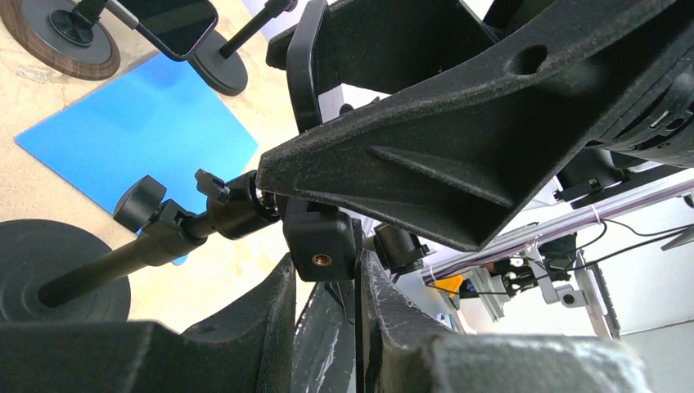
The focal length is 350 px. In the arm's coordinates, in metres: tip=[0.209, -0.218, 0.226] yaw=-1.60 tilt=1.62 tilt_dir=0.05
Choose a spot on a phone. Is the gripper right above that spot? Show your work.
Phone: pixel (177, 22)
Spot straight below the gripper: (78, 380)
Offset right in the image ≈ -0.111 m (measured parallel to the ground, though from here the point appears right of the landing spot)
Offset up in the image ≈ 0.267 m
Image right, in the arm's axes = (cos(yaw), sin(yaw)) = (cos(-1.60), sin(-1.60)) = (-0.029, -1.000)
Image up, in the arm's axes = (-sin(yaw), cos(yaw)) = (1.000, -0.029)
Move = offset right · image right + offset up · image up = -0.111 · (-0.029, -1.000) + 0.267 · (1.000, -0.029) = (0.270, 0.103) m
Target = tip + move = (0.209, -0.218) + (0.270, 0.103) = (0.479, -0.115) m
Distance to move = √(0.270² + 0.103²) = 0.289 m
Lined up (within 0.02 m)? 0.289 ≥ 0.02, so no
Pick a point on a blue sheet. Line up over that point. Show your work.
Blue sheet: pixel (155, 127)
Spot straight below the gripper: (78, 380)
Offset right in the image ≈ -0.061 m (measured parallel to the ground, though from here the point appears right of the landing spot)
Offset up in the image ≈ 0.236 m
Image right, in the arm's axes = (cos(yaw), sin(yaw)) = (cos(-1.60), sin(-1.60)) = (-0.029, -1.000)
Image up, in the arm's axes = (-sin(yaw), cos(yaw)) = (1.000, -0.029)
Move = offset right · image right + offset up · image up = -0.061 · (-0.029, -1.000) + 0.236 · (1.000, -0.029) = (0.238, 0.054) m
Target = tip + move = (0.209, -0.218) + (0.238, 0.054) = (0.447, -0.164) m
Distance to move = √(0.238² + 0.054²) = 0.244 m
Already lined up (within 0.02 m)? 0.244 ≥ 0.02, so no
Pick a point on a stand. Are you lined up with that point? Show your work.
Stand: pixel (56, 29)
Spot straight below the gripper: (78, 380)
Offset right in the image ≈ -0.171 m
Offset up in the image ≈ 0.244 m
Image right, in the arm's axes = (cos(yaw), sin(yaw)) = (cos(-1.60), sin(-1.60)) = (-0.029, -1.000)
Image up, in the arm's axes = (-sin(yaw), cos(yaw)) = (1.000, -0.029)
Move = offset right · image right + offset up · image up = -0.171 · (-0.029, -1.000) + 0.244 · (1.000, -0.029) = (0.249, 0.164) m
Target = tip + move = (0.209, -0.218) + (0.249, 0.164) = (0.458, -0.054) m
Distance to move = √(0.249² + 0.164²) = 0.298 m
Lined up (within 0.02 m)? 0.298 ≥ 0.02, so no
